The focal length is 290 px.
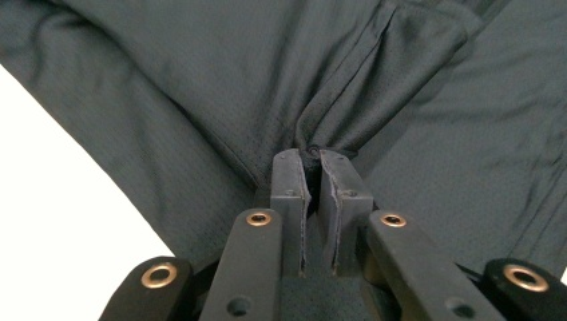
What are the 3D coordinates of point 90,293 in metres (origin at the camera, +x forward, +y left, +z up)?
(0.126, 0.085, -0.058)

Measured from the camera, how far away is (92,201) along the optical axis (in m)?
0.141

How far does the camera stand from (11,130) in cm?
15.2

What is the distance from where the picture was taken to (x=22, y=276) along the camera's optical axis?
12.7 cm

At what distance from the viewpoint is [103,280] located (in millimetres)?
129

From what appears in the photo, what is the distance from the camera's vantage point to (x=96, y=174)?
13.8 centimetres

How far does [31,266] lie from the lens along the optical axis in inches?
5.08

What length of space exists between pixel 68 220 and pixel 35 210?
0.017 metres

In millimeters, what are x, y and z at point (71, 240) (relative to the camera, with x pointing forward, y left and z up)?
(134, 99, -37)

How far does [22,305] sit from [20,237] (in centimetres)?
3.0

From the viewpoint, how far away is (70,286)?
0.416ft

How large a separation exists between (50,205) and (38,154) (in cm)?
3.0

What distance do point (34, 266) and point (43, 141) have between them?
0.064 meters

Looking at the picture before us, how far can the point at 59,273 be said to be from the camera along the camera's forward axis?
0.129 meters

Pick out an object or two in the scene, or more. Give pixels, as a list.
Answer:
- cloth [348, 114]
